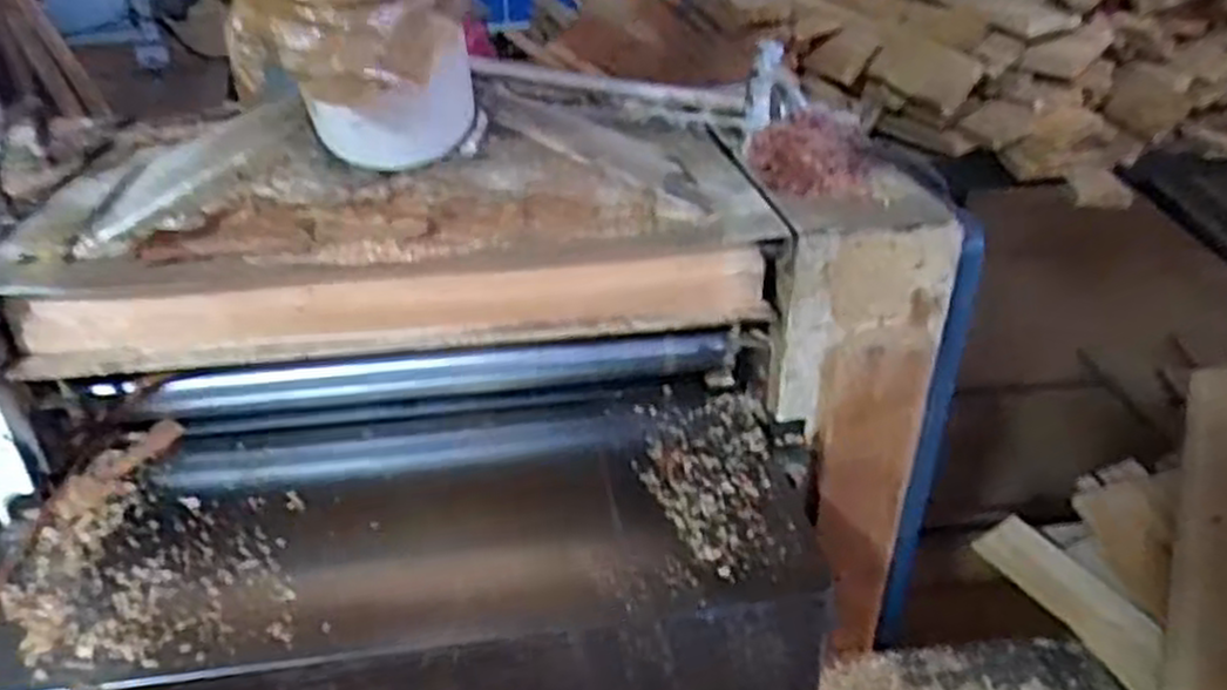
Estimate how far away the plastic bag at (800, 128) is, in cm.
73.3
